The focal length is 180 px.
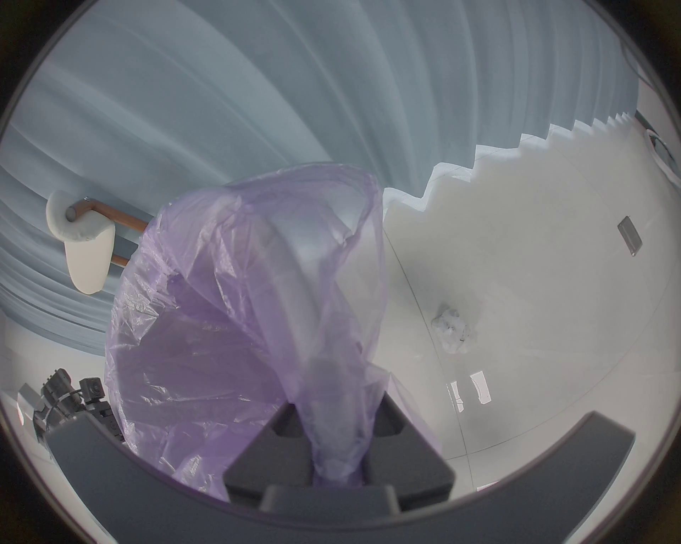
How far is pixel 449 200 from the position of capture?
51.1cm

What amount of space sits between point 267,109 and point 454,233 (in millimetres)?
553

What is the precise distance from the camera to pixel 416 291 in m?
0.490

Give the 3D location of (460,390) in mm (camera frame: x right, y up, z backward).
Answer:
(300, -294, -354)

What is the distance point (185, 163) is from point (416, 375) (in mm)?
745

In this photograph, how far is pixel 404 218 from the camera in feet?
1.883

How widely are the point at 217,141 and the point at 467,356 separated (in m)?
0.746

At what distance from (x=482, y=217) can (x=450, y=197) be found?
122mm

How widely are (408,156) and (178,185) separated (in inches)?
23.13

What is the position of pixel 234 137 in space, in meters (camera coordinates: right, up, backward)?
(-0.225, 0.288, -0.303)

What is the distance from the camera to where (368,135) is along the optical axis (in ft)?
1.353

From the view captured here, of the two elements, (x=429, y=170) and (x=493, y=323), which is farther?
(x=429, y=170)

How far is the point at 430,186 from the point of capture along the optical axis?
0.555 metres

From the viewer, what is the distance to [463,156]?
45.0 cm

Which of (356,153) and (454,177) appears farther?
(454,177)

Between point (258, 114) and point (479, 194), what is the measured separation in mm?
634

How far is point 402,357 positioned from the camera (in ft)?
1.486

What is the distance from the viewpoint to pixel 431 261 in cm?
49.4

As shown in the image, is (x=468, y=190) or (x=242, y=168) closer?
(x=242, y=168)

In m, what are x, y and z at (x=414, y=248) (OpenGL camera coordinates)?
(0.225, 0.071, -0.528)

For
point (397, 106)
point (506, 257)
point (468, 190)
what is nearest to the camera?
point (397, 106)

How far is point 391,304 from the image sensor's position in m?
0.514

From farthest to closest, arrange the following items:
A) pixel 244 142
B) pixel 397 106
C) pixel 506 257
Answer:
pixel 506 257 > pixel 244 142 > pixel 397 106
